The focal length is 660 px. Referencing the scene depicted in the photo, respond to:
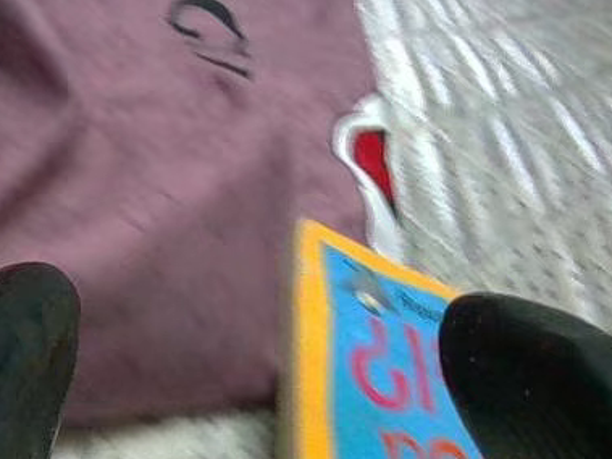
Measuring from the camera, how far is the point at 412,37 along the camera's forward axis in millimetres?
531

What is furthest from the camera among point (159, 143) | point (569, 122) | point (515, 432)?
point (569, 122)

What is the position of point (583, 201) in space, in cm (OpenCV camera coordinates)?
(17.7, -1.7, 44.6)

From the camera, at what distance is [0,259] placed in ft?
0.465

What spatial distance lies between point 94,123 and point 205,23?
182mm

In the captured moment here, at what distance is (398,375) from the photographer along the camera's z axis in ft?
0.744

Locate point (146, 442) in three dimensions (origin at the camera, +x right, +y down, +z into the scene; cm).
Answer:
(-4.7, 6.2, 18.4)

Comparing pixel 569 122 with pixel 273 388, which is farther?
pixel 569 122

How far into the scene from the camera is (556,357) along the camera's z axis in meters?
0.077

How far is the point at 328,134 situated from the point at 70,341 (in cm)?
23.2

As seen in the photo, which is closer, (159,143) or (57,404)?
(57,404)

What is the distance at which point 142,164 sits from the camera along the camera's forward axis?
0.602ft

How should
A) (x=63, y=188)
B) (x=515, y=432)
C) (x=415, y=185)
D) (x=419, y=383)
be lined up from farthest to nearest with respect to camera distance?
(x=415, y=185), (x=419, y=383), (x=63, y=188), (x=515, y=432)

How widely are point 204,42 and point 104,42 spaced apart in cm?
12.9

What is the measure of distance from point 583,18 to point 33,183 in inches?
31.08

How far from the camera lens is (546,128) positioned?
20.19 inches

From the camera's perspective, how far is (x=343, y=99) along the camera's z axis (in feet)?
1.124

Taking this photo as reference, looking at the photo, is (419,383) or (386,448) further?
(419,383)

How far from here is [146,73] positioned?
0.217 meters

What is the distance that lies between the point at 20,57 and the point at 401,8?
445 millimetres

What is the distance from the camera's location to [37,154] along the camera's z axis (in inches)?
6.40

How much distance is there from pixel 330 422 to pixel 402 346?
0.182ft

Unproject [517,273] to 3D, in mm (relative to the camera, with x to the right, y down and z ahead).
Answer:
(106, 23, 347)
